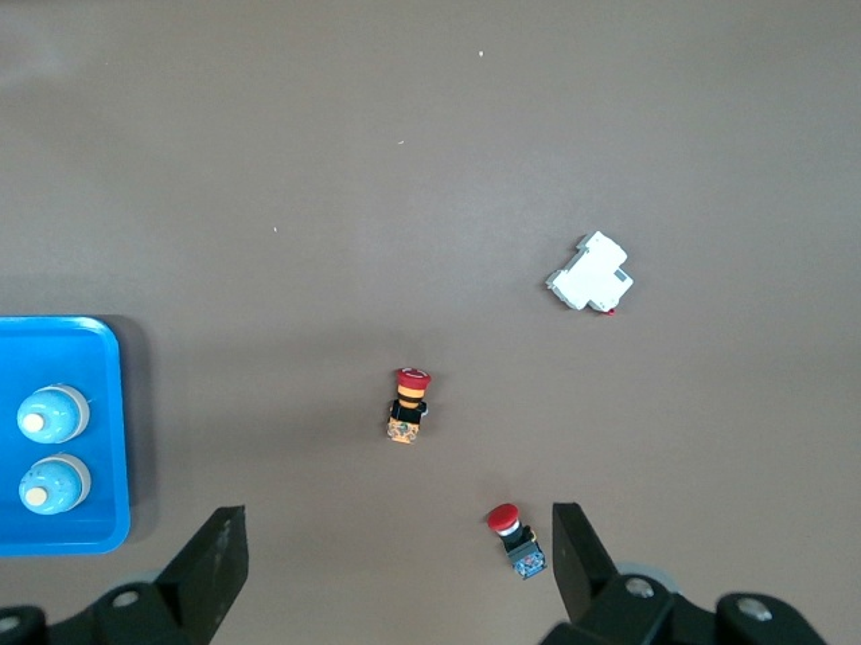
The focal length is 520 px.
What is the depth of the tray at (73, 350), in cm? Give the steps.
Physical size ≈ 26.1 cm
Edges: (65, 317), (65, 554)
Apparent size = 554 − 317 = 237 px
Depth = focal length × physical size ÷ apparent size = 520 × 26.1 ÷ 237 = 57.3 cm
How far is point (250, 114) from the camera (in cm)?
55.7
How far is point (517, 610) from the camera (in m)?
0.619
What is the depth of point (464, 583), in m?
0.614
